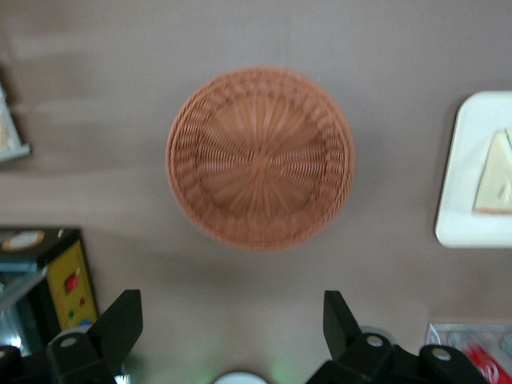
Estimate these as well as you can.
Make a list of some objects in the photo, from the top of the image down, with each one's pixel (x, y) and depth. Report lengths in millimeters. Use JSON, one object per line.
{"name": "white rectangular plate", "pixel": [483, 114], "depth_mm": 494}
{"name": "round wicker basket", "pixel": [261, 158], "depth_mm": 525}
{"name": "black and yellow box", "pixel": [46, 287], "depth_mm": 499}
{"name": "clear plastic package", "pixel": [489, 347], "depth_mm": 637}

